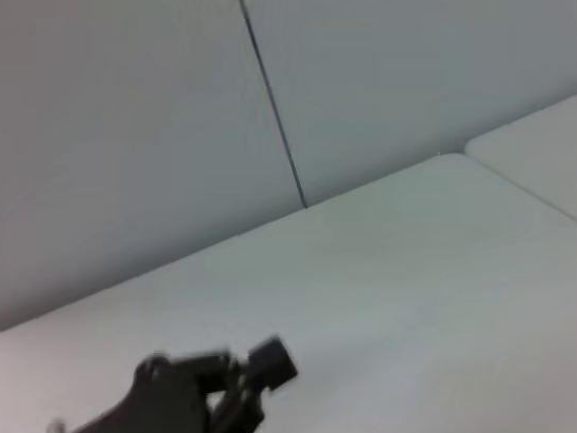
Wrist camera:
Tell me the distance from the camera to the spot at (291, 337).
55.7 centimetres
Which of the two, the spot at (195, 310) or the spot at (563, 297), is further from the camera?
the spot at (195, 310)
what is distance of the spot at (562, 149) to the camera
68.9 centimetres
